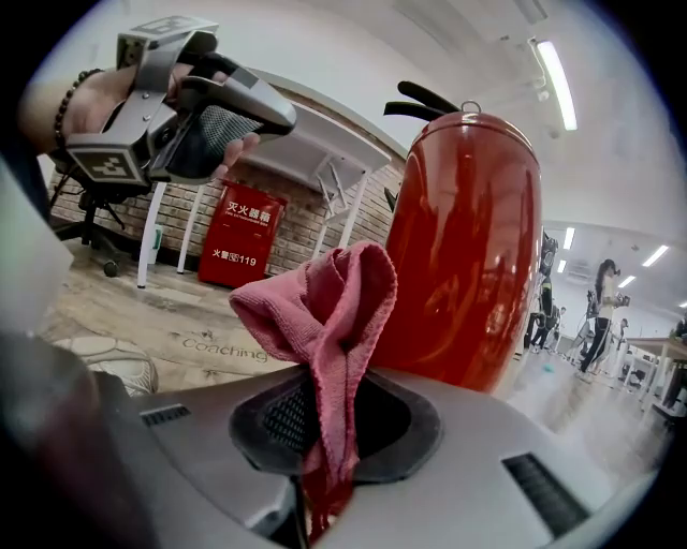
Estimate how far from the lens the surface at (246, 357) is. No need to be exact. 325 millimeters
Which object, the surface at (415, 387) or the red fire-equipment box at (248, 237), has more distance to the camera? The red fire-equipment box at (248, 237)
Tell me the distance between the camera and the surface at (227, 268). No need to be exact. 716 millimeters
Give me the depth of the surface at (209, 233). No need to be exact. 651 millimeters
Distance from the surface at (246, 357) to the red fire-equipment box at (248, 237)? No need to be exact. 622 millimeters
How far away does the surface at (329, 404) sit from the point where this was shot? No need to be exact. 80 millimeters
